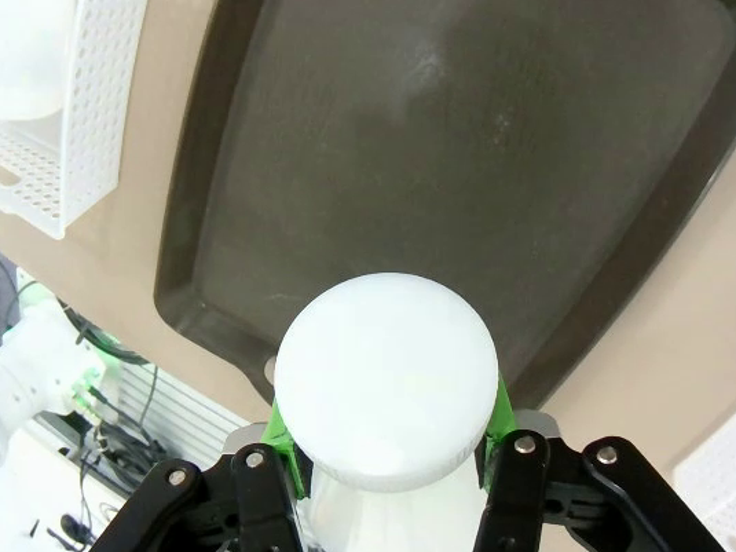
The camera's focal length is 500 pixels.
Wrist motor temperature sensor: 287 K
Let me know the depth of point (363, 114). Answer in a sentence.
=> Measured from the camera, point (363, 114) is 27.4 cm away.
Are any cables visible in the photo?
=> Yes, cables are visible.
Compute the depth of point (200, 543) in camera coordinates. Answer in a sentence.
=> The estimated depth of point (200, 543) from the camera is 9.7 cm.
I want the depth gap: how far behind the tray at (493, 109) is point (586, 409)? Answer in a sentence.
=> Point (586, 409) sits deeper in the scene than the tray at (493, 109), by 8.4 cm.
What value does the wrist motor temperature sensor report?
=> The wrist motor temperature sensor reports 287 K.
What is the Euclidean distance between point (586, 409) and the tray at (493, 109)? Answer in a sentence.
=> Point (586, 409) and the tray at (493, 109) sit about 22.7 cm from each other.
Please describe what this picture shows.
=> A gripper with black and green fingers holds a white object with a rounded top near a dark tray on a beige surface, with a white perforated basket and some robotic equipment with cables at the left.
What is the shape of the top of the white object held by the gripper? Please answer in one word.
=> Round
